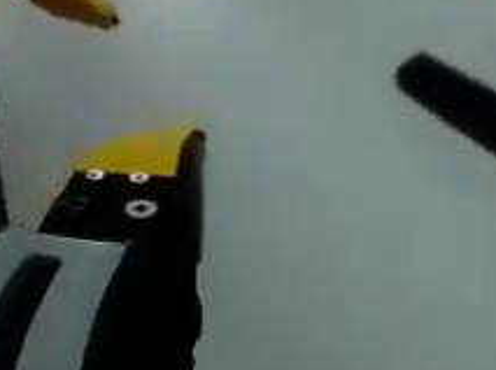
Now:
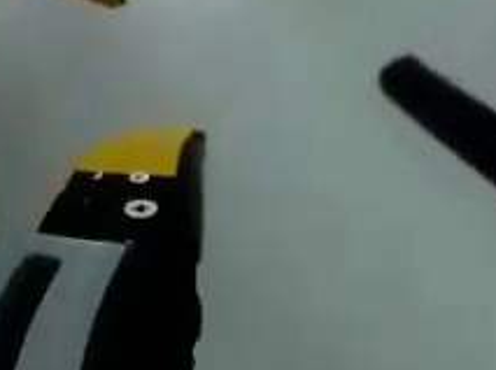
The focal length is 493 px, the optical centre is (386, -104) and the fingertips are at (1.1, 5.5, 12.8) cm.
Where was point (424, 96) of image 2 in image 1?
[440, 89]
